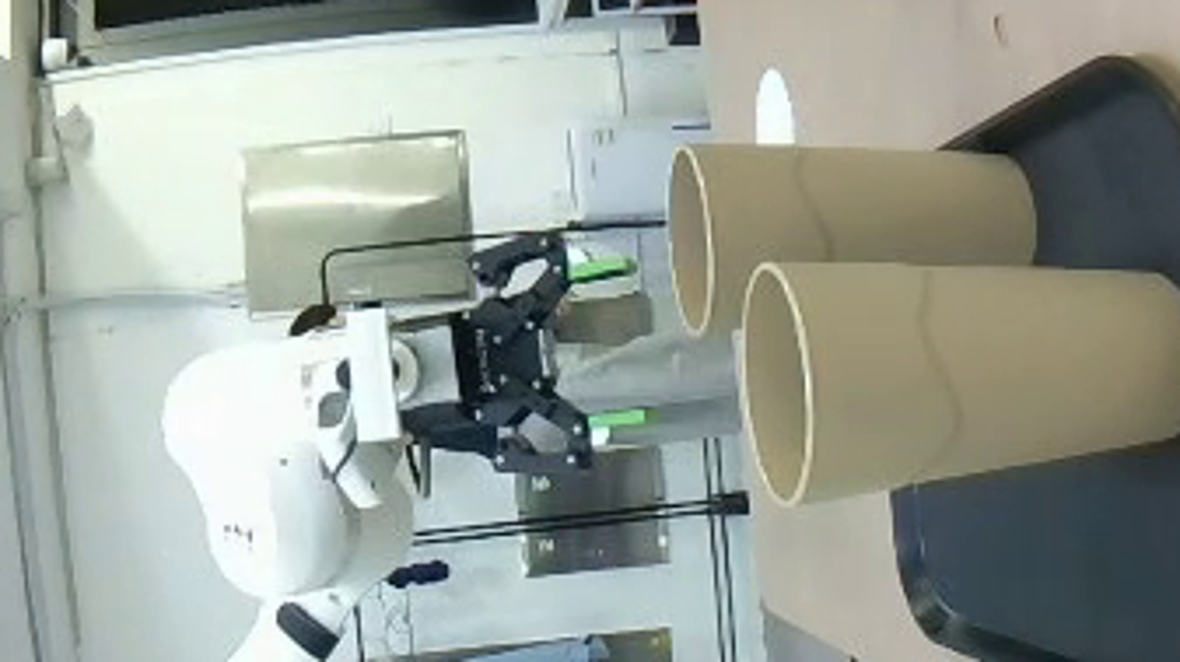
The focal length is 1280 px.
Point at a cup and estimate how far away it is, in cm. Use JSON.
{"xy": [884, 373], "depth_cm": 40.3}
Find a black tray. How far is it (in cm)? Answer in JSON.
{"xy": [1087, 579], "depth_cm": 53.4}
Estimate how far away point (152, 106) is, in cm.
450.8
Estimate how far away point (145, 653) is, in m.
4.553
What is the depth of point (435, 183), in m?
4.539
